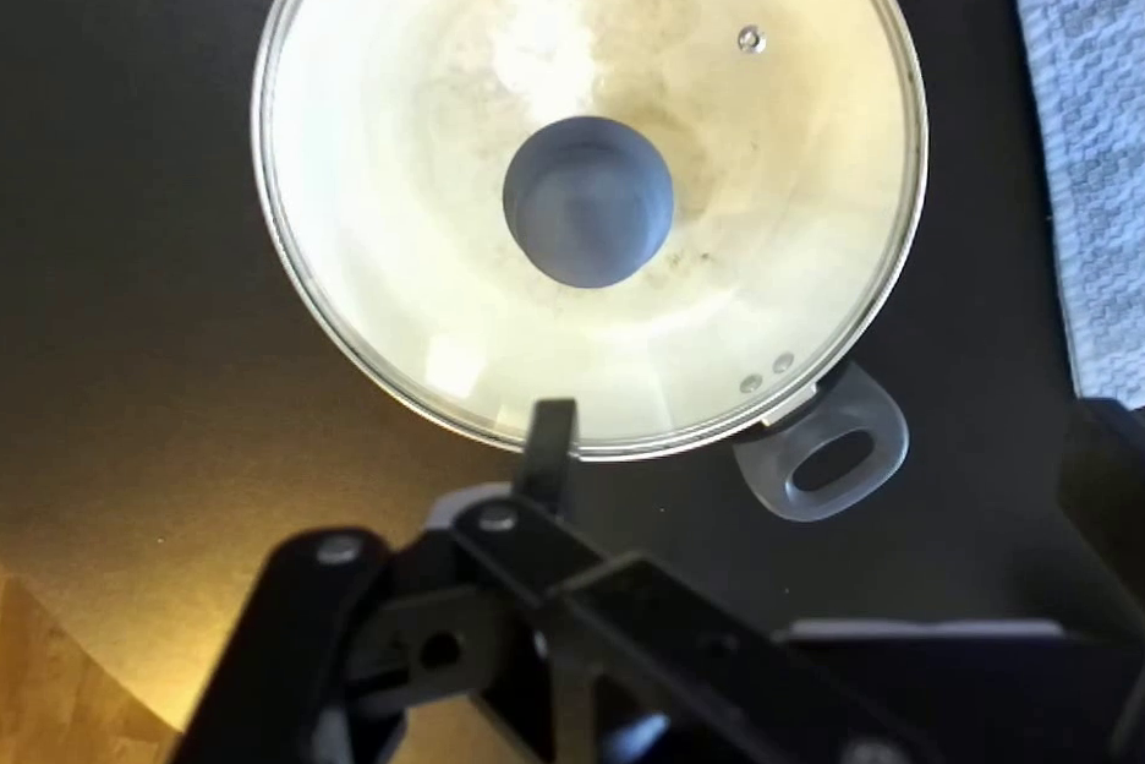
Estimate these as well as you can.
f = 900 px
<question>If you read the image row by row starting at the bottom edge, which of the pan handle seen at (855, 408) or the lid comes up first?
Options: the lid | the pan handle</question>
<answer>the pan handle</answer>
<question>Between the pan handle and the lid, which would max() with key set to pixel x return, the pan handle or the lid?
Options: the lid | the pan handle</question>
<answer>the pan handle</answer>
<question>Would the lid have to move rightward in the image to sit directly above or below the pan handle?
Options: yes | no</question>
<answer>yes</answer>
